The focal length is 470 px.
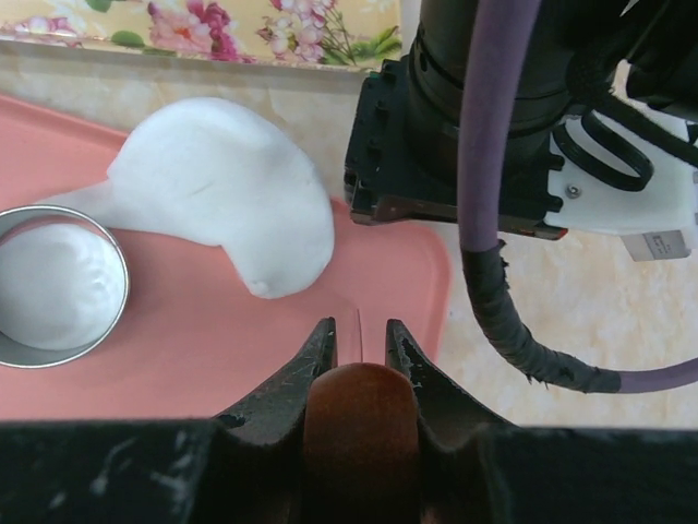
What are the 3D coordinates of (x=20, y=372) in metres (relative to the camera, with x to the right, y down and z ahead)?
(-0.160, 0.054, 0.238)

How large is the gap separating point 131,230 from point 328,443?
0.700 ft

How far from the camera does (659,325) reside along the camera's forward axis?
41.0 centimetres

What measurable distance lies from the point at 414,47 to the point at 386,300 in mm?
181

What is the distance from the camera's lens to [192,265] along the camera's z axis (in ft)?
0.877

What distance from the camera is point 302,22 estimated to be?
293mm

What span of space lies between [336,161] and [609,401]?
304 mm

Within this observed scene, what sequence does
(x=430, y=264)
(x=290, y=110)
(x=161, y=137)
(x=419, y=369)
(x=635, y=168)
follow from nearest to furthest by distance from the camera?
(x=419, y=369)
(x=635, y=168)
(x=161, y=137)
(x=290, y=110)
(x=430, y=264)

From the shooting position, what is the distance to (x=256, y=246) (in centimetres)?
26.8

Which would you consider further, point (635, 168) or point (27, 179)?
point (27, 179)

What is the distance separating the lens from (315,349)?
12.5 cm

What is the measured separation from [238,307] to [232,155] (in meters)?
0.087

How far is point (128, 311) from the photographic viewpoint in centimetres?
25.5

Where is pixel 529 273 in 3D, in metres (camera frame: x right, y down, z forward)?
(0.140, 0.009, 0.357)

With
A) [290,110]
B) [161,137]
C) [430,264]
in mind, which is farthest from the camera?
[430,264]

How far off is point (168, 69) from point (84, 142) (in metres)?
0.061

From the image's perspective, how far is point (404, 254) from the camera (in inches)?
12.43

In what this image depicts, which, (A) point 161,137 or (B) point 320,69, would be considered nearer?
(A) point 161,137

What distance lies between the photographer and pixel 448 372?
0.329 meters

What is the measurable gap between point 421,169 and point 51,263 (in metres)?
0.189

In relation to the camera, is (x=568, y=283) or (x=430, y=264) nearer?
(x=430, y=264)

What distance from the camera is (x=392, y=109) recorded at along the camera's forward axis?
0.207m

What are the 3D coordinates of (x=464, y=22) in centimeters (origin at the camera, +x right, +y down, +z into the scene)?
(3.1, -6.5, 12.5)
